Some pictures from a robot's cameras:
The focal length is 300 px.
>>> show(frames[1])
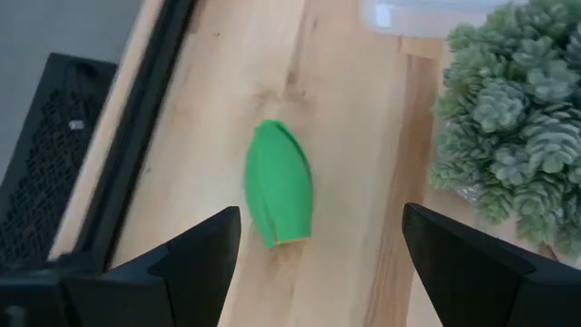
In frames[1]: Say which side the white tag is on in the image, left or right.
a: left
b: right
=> b
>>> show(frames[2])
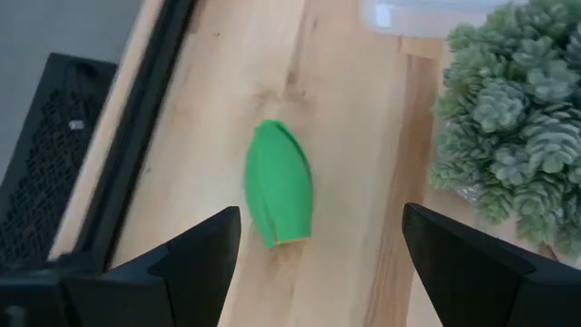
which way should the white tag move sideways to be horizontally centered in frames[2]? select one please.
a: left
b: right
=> a
